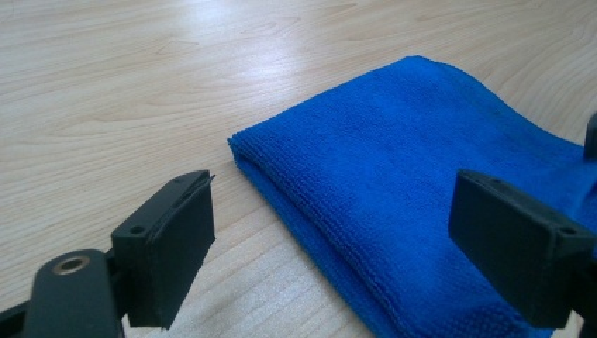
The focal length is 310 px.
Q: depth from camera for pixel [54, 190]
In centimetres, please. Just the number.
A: 15
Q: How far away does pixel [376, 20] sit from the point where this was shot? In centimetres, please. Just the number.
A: 29
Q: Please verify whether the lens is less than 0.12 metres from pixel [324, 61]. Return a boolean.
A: false
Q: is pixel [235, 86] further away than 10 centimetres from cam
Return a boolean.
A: true
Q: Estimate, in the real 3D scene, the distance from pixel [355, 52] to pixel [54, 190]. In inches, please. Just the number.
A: 9
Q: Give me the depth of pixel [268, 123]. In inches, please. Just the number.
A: 6
